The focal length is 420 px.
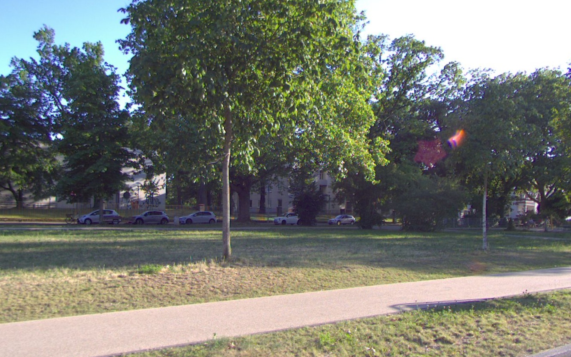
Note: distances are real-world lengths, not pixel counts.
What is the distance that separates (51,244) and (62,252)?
2594 mm

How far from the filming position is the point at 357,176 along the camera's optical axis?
32.7 meters

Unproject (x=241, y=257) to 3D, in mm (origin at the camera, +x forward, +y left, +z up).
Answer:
(9126, 974, -1660)

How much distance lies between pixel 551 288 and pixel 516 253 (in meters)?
5.75

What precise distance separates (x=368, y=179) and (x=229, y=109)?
24.9m

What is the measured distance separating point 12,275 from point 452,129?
1375 cm

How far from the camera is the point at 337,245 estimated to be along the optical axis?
14407mm

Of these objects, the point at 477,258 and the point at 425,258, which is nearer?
the point at 425,258

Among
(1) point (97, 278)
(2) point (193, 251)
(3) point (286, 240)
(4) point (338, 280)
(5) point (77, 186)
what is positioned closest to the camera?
(1) point (97, 278)

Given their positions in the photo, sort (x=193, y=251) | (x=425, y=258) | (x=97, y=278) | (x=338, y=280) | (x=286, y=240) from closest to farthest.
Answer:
(x=97, y=278) < (x=338, y=280) < (x=193, y=251) < (x=425, y=258) < (x=286, y=240)

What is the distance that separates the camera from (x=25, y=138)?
45.3m

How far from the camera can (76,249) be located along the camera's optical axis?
1098cm

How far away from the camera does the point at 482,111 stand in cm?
1506

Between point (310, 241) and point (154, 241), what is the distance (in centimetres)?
566

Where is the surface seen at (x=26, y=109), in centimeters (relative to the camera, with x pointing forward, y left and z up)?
(4491, 2836, 729)

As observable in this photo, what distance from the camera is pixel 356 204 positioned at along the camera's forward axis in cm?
3302

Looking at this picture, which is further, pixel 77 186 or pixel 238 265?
pixel 77 186

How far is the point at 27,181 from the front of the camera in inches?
1755

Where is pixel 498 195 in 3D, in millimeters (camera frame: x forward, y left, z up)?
(53679, -25632, -2010)

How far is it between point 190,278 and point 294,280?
200cm

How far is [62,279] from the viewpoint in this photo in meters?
6.59

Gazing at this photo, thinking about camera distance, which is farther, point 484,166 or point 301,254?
point 484,166

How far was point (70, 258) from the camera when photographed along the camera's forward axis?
9.21 m
